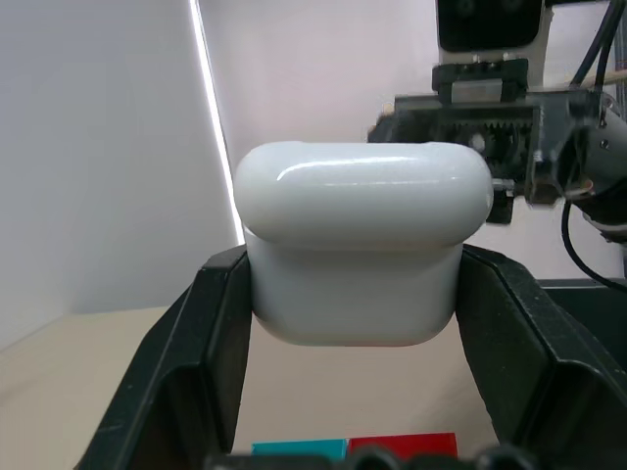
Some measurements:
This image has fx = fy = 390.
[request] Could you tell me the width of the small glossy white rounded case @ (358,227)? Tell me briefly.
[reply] The estimated width of the small glossy white rounded case @ (358,227) is 46 millimeters.
